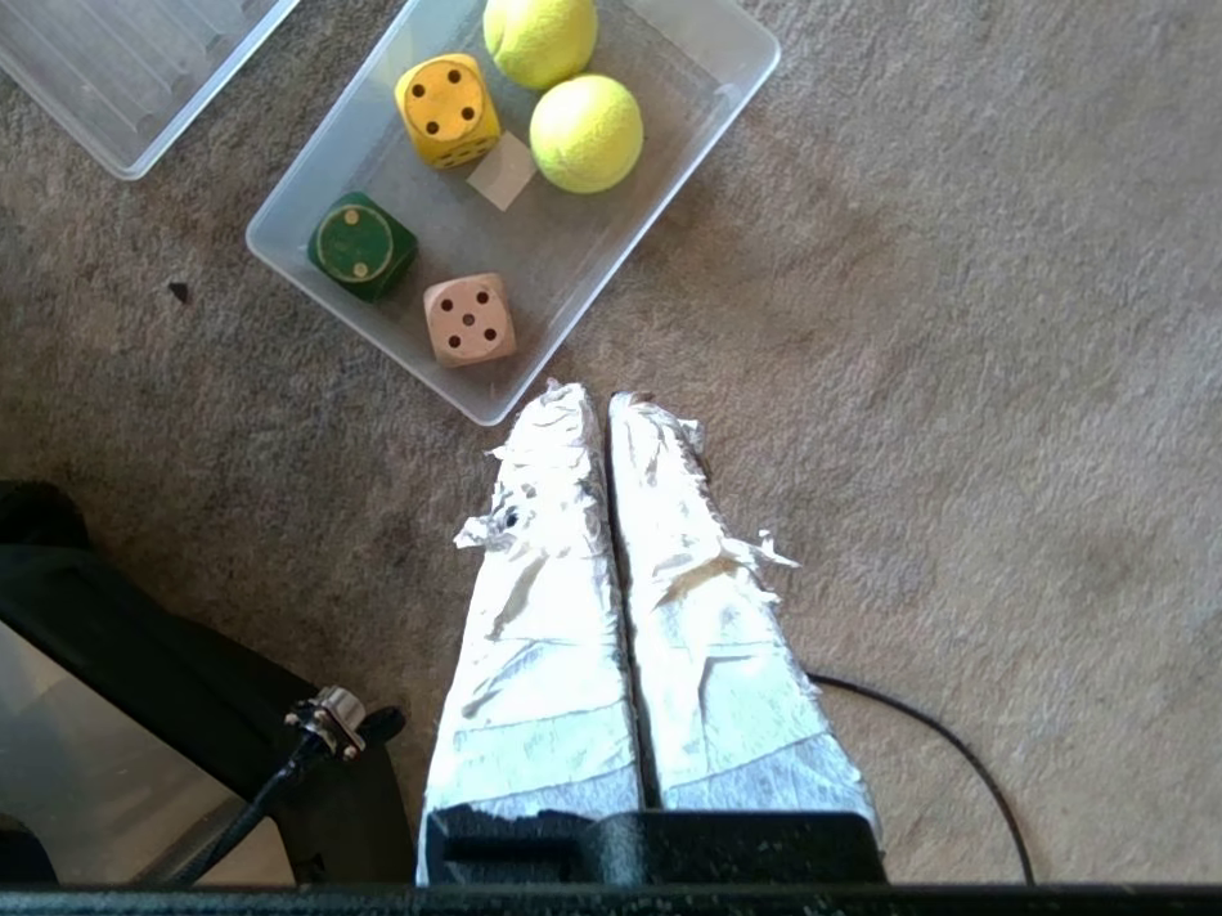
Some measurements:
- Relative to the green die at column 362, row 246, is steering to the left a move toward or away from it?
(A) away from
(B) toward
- B
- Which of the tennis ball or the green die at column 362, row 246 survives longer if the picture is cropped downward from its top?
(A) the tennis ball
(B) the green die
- B
